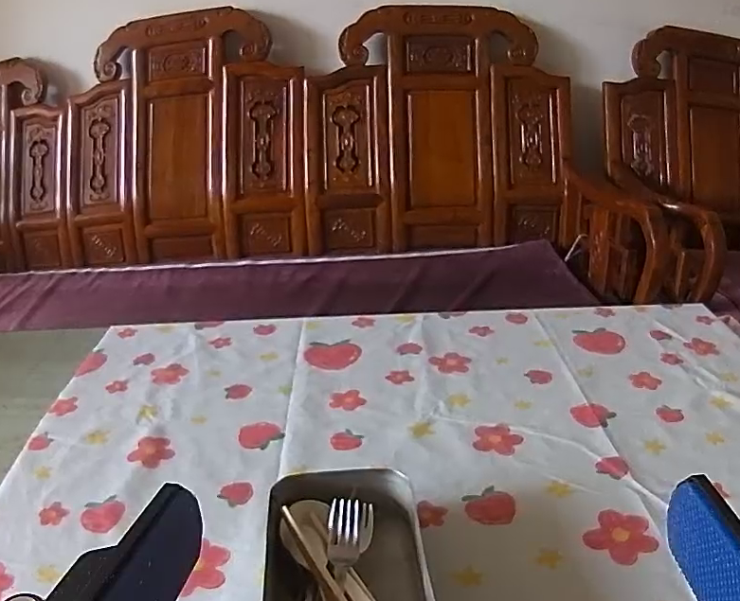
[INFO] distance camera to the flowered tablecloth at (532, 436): 2.0 feet
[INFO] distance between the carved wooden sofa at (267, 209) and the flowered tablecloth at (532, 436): 3.5 feet
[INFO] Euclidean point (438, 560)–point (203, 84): 4.5 feet
